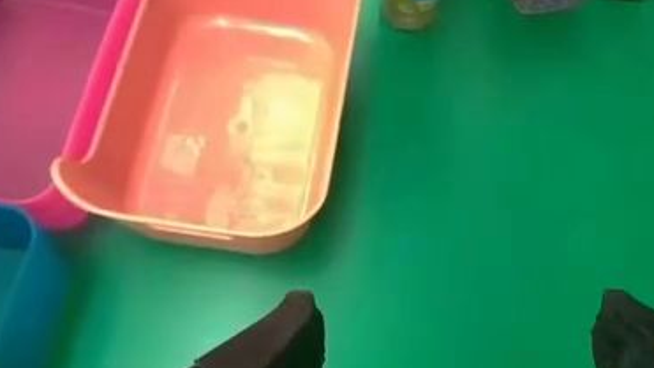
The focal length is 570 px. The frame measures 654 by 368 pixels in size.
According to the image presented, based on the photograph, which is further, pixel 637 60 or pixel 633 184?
pixel 637 60

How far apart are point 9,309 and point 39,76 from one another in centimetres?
19.4

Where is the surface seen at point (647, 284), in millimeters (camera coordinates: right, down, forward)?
(228, 71, 376)

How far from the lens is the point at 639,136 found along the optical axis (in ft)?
1.395

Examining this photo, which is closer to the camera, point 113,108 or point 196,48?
point 113,108

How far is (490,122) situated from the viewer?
427 mm

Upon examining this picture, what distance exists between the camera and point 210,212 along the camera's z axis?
39.2 cm

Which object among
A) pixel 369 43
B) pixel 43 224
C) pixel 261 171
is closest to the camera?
pixel 43 224

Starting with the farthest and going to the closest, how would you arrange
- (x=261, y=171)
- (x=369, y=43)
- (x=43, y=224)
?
(x=369, y=43)
(x=261, y=171)
(x=43, y=224)

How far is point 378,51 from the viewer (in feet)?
1.480

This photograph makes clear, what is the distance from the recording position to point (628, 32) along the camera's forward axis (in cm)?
46.6

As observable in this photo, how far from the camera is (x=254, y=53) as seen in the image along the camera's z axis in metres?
0.443

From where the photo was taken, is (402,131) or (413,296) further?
(402,131)

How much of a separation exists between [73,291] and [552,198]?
1.077 ft

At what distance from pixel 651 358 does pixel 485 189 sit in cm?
33.6

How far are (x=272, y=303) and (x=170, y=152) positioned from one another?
12.7 cm

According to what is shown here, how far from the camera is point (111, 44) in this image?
0.373 meters

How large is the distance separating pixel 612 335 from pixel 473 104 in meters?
0.362

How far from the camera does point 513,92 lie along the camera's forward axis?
1.439ft

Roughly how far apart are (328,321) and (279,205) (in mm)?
86

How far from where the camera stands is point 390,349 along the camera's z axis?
1.173ft

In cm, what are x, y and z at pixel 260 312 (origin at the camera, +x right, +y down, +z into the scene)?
(-4.1, 8.2, 36.8)

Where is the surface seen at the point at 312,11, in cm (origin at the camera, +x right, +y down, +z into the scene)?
(-0.9, -12.6, 43.3)
